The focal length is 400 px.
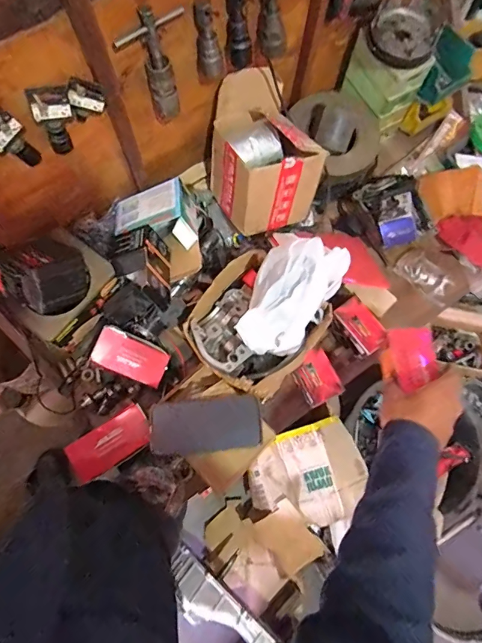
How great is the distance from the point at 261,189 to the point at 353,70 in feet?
1.17

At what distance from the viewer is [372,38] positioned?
29.32 inches

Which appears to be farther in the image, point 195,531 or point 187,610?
point 195,531

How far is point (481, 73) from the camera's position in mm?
1115

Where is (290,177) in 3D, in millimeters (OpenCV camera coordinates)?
(89, -258, 715)

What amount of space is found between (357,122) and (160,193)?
0.41 meters

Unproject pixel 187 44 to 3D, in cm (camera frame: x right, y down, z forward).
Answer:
(-7.8, -40.8, 58.7)

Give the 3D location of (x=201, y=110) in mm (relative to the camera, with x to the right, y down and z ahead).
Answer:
(-72, -384, 724)

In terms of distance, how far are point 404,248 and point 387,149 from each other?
257 mm

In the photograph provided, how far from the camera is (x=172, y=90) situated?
0.60 metres

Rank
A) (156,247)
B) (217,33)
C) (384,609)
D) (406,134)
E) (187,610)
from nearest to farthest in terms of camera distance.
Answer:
1. (384,609)
2. (217,33)
3. (156,247)
4. (406,134)
5. (187,610)

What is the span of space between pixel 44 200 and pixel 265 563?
1.27 metres

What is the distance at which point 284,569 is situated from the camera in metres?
1.28

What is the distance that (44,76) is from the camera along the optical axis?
0.51 meters

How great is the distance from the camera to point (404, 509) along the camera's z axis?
1.383 feet

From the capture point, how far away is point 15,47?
1.545 ft

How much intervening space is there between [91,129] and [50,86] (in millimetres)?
121

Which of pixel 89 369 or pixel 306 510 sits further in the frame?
pixel 306 510

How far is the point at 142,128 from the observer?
700 mm

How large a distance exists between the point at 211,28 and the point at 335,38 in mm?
378

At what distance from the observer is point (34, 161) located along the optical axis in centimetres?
57.8

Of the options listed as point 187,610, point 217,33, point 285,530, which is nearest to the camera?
point 217,33
